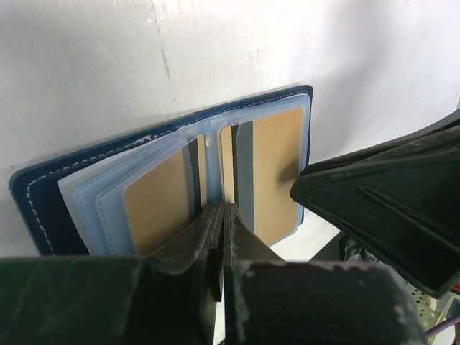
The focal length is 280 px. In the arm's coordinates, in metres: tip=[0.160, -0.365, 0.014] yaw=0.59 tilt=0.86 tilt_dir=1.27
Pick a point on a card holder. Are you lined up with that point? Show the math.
Card holder: pixel (34, 186)
Going straight down, the gripper lands at: (211, 200)
Error right in the image ≈ -0.076 m
Error up in the image ≈ 0.033 m
Image right, in the arm's axes = (cos(yaw), sin(yaw)) = (cos(0.59), sin(0.59)) = (0.831, 0.556)
Image up, in the arm's axes = (-sin(yaw), cos(yaw)) = (-0.556, 0.831)
Move = error right × image right + error up × image up = -0.076 × (0.831, 0.556) + 0.033 × (-0.556, 0.831) = (-0.082, -0.015) m
Target = tip + move = (0.160, -0.365) + (-0.082, -0.015) = (0.078, -0.380) m
Distance to move = √((-0.082)² + (-0.015)²) = 0.083 m
Lined up (within 0.02 m)? 0.083 ≥ 0.02, so no
